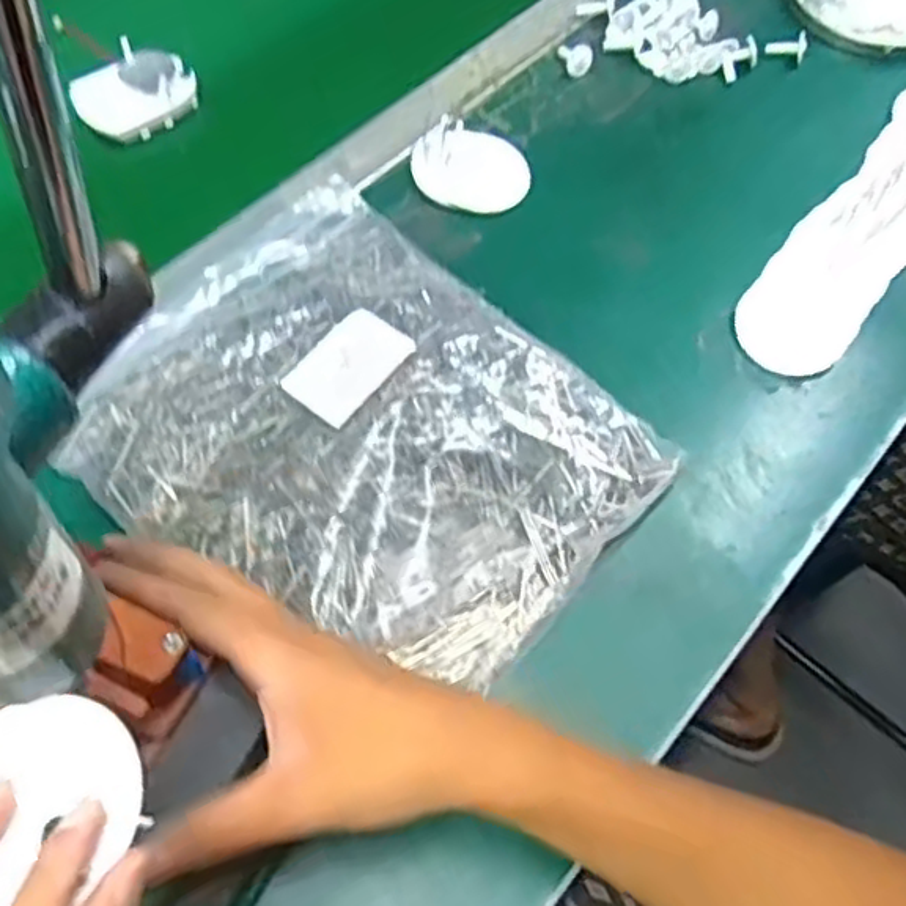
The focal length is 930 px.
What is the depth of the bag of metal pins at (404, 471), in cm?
47.7
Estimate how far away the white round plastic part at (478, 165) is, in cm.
59.6
